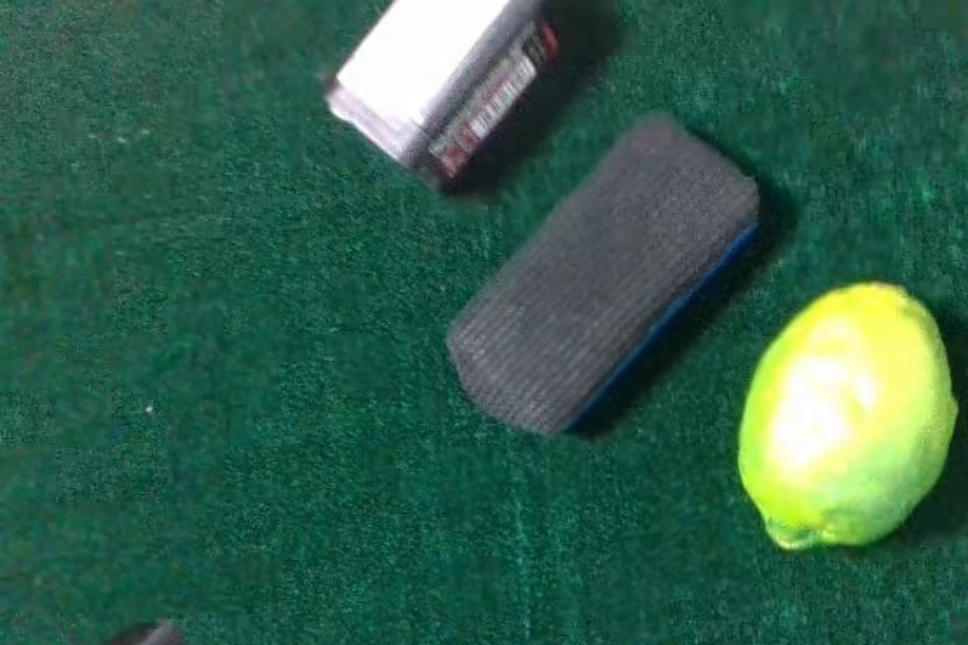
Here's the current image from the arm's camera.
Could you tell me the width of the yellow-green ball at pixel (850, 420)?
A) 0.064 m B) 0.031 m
A)
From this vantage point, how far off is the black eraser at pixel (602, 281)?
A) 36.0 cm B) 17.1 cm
A)
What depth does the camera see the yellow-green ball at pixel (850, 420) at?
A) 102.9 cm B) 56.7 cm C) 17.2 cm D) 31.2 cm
D)
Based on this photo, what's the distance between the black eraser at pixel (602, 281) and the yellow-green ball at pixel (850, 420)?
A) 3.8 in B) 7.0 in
A)
